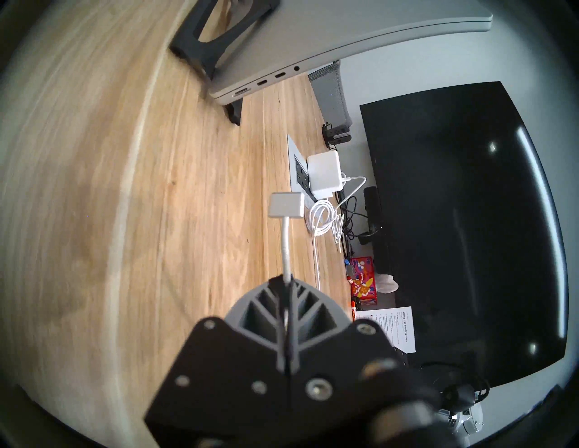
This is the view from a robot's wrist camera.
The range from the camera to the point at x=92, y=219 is 8.9 cm.
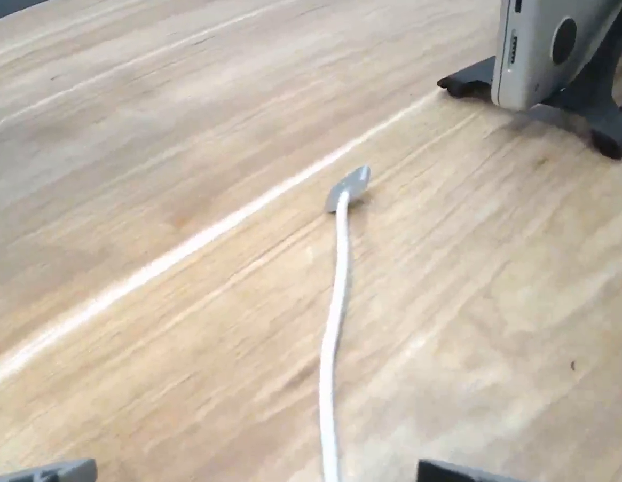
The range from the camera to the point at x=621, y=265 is 17.2 cm.
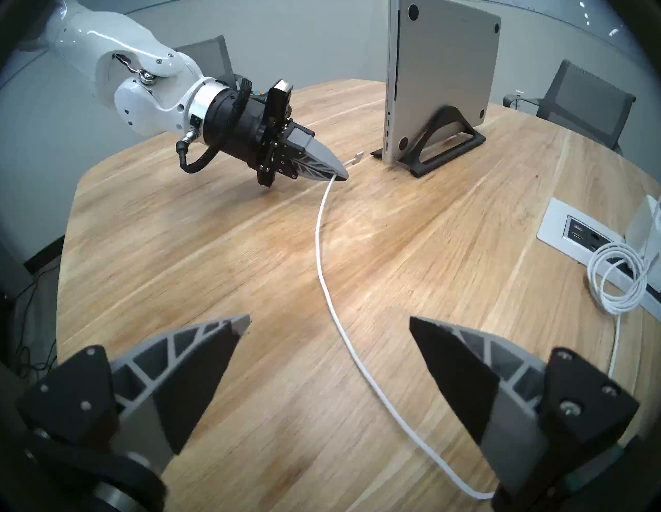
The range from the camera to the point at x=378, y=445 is 15.0 cm.
